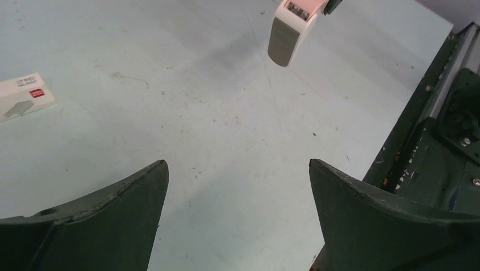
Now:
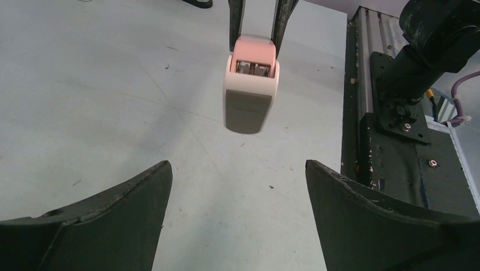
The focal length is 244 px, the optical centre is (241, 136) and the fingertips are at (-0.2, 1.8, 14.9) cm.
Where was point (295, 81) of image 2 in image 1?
[369, 64]
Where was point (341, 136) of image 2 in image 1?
[393, 126]
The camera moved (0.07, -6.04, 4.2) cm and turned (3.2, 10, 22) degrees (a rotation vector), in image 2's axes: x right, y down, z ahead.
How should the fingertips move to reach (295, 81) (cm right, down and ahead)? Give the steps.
In image 1: (369, 64)
Lens distortion: small
Corrected for the turn = (369, 64) rotated by (-3.2, -10, -22) degrees = (288, 51)
Disparity in y = 51 − 81 = -30 px
Pixels from centre = 51 − 136 = -85 px
Depth = (focal length × move down − pixels from centre × move ahead) / disparity = (244 × (-6.04) − (-85) × 4.2) / (-30) = (-1473.76 − (-357)) / (-30) = -1116.76 / (-30) = 37.2 cm
Right of the camera ≈ 8.2 cm
Down from the camera ≈ -8.5 cm
Offset = (right, down, depth) − fingertips = (8.2, -8.5, 37.2) − (-0.2, 1.8, 14.9) = (8.4, -10.3, 22.3) cm
Is that point where the fingertips would close? no
